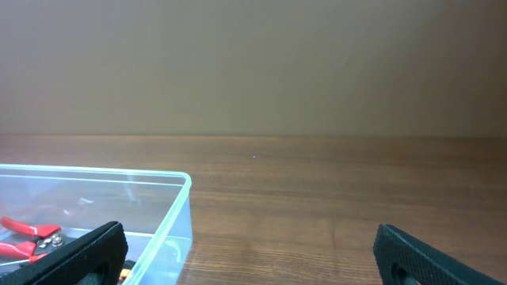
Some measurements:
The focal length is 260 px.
Q: Relative to the hand, does the container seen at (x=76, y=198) fall on the left or right?
A: left
Q: Does the end effector need a leftward or rightward shift to align with the red pliers?
A: left
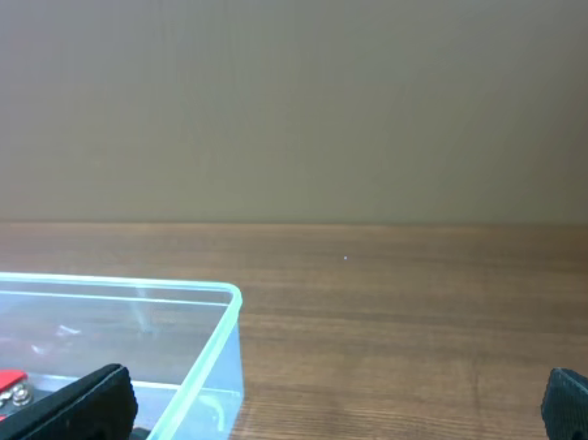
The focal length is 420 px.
Q: Relative to the hand, does the container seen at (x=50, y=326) fall on the left or right?
A: left
Q: Does the end effector need a leftward or rightward shift to align with the red pliers?
A: left
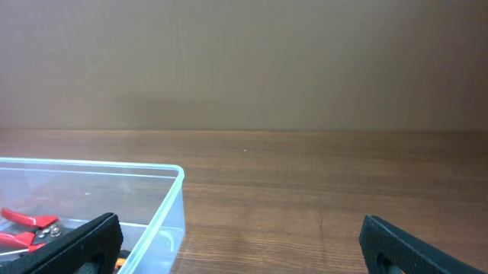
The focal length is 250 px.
Q: Relative to the hand, does the container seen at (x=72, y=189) fall on the left or right?
A: left
Q: Does the end effector need a leftward or rightward shift to align with the red pliers?
A: left
